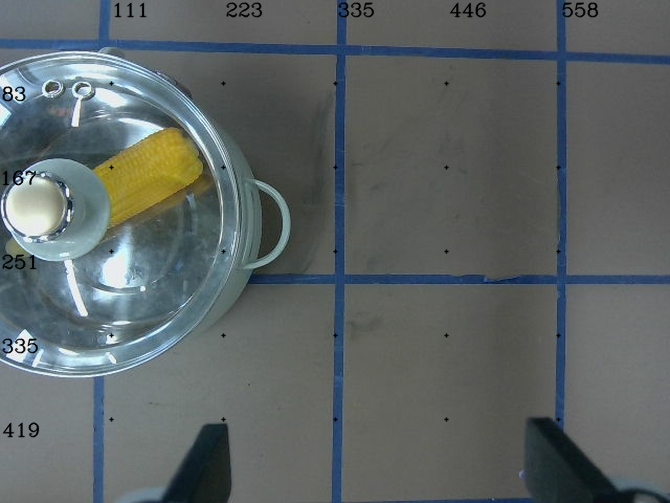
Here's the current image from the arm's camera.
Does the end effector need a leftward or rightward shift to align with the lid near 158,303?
left
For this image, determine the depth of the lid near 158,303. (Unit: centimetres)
43 centimetres
